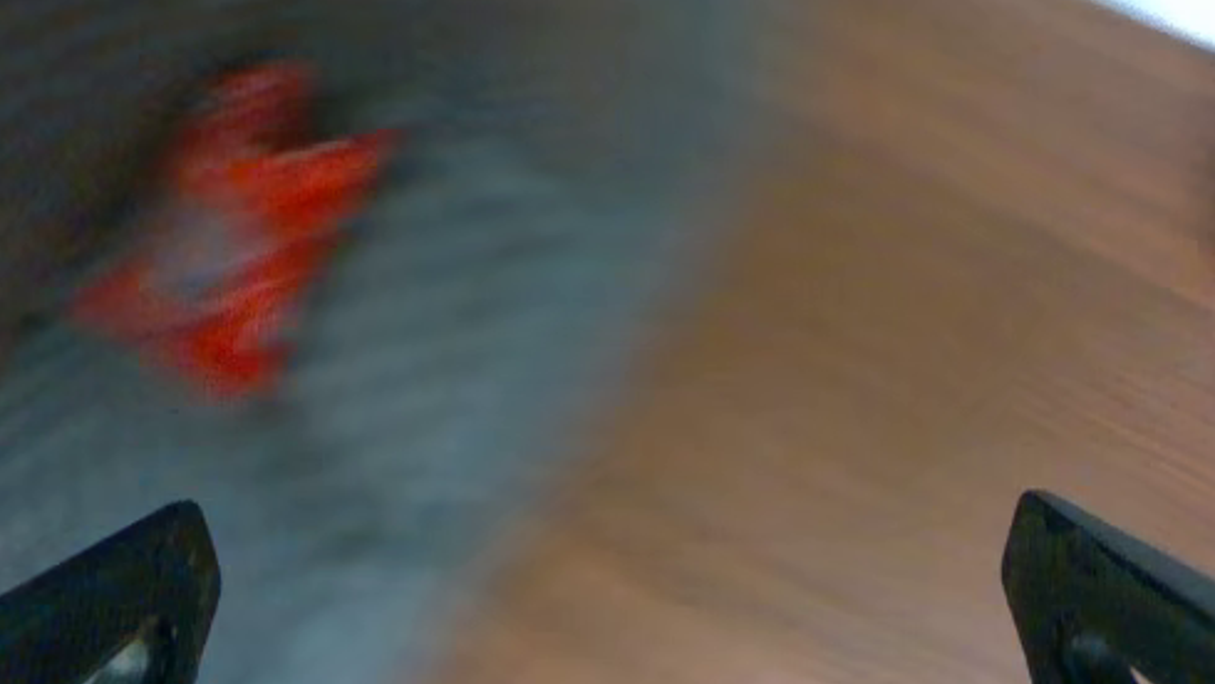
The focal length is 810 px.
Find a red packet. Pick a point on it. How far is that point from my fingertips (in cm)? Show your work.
Where the fingertips would meet: at (609, 543), depth: about 9.5 cm
Red packet: at (199, 296), depth: about 43.6 cm
Ahead = object depth - fingertip depth = 43.6 - 9.5 = 34.1 cm
Right of the fingertips: about -22.6 cm
Down from the fingertips: about -1.3 cm
Distance = sqrt(ahead^2 + right^2 + down^2) = sqrt(34.1^2 + (-22.6)^2 + (-1.3)^2) = 40.9 cm
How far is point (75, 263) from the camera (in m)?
0.443
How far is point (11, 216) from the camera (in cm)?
45.1
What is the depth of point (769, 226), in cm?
46.1
